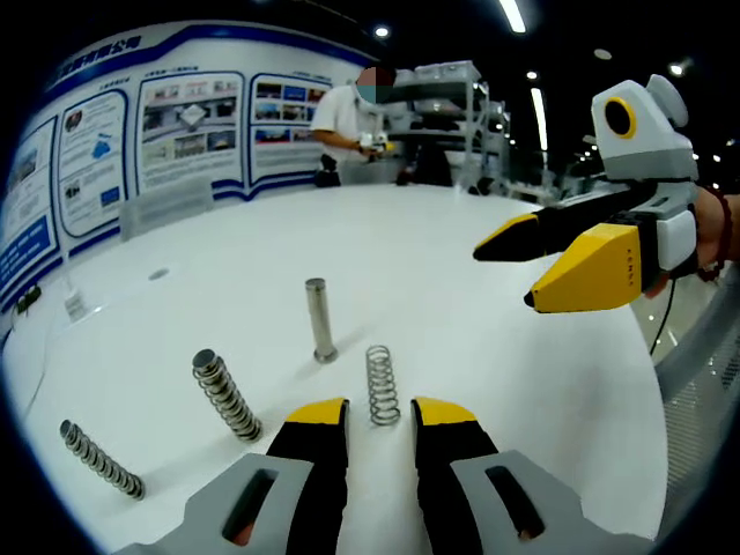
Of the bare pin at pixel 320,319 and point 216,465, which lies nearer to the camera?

point 216,465

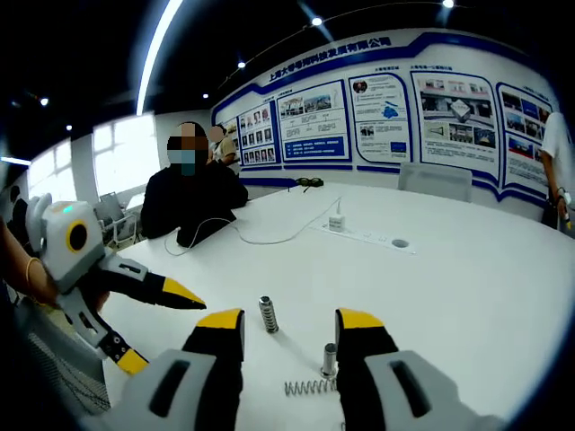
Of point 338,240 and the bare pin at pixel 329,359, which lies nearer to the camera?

bare pin at pixel 329,359

